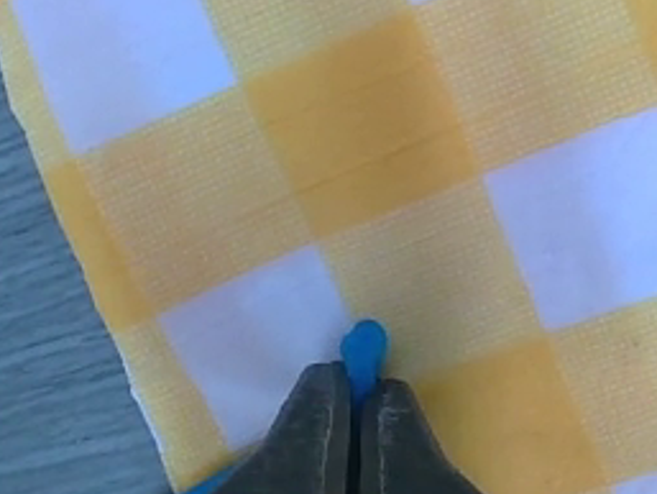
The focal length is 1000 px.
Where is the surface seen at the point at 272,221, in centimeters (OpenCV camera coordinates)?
(-0.8, -0.4, 14.7)

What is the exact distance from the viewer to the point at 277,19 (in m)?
0.14

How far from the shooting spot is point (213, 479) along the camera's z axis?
0.510 ft

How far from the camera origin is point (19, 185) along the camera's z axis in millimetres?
157

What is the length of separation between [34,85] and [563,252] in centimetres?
8.2

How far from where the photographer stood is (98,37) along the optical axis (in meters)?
0.15

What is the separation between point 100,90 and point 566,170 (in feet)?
0.23

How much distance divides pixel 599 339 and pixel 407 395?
0.03 metres

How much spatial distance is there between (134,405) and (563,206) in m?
0.07

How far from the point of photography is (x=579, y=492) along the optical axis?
145 mm

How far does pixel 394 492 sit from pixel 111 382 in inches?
3.02

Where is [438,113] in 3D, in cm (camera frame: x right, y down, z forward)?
(1.5, -1.8, 14.0)

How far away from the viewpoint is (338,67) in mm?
142

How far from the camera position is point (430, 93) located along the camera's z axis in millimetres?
140

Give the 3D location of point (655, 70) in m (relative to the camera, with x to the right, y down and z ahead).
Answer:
(0.044, -0.024, 0.133)

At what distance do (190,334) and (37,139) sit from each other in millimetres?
37

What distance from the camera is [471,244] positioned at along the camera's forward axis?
0.467 feet

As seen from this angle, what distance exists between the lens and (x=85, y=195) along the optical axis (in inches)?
6.02
